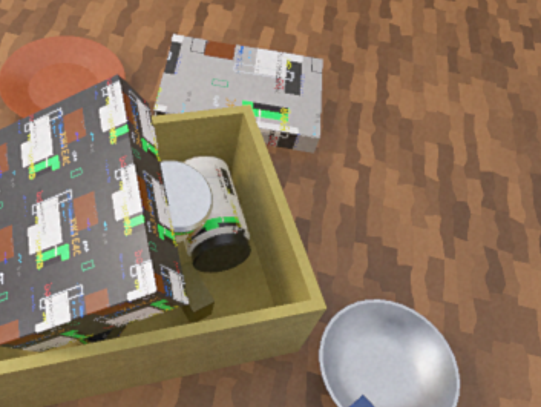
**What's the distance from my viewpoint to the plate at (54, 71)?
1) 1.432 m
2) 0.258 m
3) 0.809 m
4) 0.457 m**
3

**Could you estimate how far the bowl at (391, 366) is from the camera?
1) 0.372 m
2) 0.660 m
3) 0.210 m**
2

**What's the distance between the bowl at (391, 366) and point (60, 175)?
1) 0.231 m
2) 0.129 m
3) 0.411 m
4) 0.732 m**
3

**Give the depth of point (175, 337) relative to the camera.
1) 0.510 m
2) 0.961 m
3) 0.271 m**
1

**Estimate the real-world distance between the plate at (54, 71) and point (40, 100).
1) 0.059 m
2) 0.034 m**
1

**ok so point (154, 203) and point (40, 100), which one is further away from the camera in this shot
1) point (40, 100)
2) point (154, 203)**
1

